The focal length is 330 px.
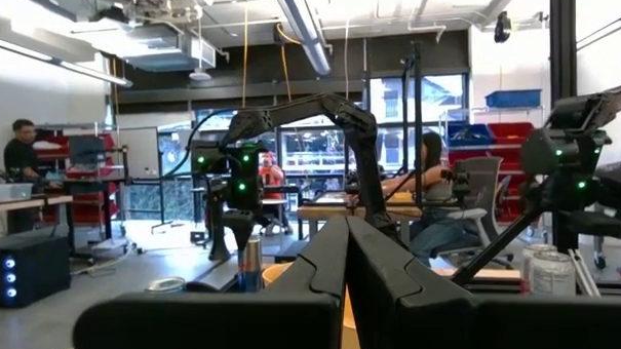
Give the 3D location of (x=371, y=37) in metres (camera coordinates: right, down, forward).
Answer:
(0.905, -2.047, 4.946)

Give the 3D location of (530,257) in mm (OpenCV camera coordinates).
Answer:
(414, 156, 616)

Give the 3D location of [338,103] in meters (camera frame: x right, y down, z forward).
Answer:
(0.059, -0.152, 0.710)

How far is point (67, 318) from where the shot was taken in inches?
108.45

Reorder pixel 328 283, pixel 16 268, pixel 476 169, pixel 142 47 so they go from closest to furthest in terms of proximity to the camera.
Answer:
pixel 328 283 → pixel 476 169 → pixel 16 268 → pixel 142 47

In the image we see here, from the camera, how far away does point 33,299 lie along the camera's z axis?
3.141m

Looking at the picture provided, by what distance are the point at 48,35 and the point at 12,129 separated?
48.17 inches

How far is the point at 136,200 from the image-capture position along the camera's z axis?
521.7cm

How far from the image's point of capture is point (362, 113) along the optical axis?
722mm

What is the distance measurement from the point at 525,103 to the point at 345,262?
4444 millimetres

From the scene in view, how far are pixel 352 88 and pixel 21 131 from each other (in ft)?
14.112

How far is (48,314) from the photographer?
2.831 metres

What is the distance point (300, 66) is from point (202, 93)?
1.598 m

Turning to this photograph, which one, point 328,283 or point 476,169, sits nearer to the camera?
point 328,283

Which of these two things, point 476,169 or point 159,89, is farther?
point 159,89

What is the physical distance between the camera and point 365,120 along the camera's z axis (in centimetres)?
72.3

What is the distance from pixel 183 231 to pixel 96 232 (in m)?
1.189

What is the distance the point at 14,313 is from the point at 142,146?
2760mm

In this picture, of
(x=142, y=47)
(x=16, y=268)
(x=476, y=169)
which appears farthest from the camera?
(x=142, y=47)

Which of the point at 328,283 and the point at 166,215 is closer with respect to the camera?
the point at 328,283

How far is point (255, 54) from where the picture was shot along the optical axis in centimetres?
518.3

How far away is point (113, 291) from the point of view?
328.0 cm

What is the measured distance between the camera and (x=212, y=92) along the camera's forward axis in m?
5.239
